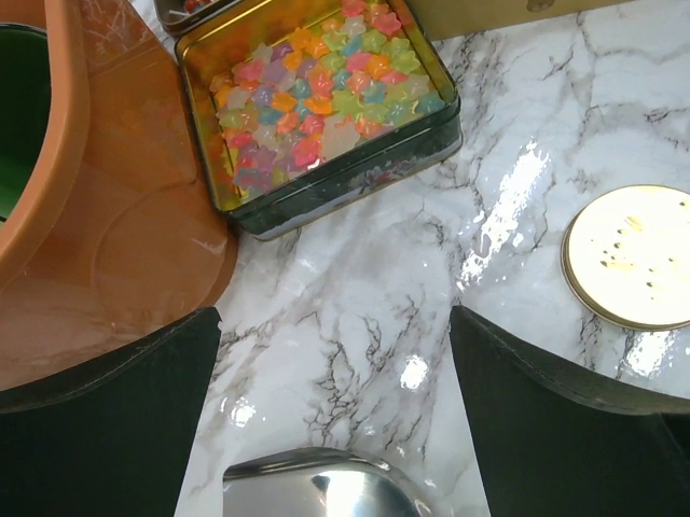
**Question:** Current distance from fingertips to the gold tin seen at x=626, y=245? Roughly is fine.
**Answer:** 7 in.

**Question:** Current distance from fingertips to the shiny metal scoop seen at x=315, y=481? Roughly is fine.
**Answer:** 6 in.

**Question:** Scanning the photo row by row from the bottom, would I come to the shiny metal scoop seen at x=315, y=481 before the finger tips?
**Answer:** Yes.

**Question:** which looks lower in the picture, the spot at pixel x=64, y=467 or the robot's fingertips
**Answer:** The spot at pixel x=64, y=467.

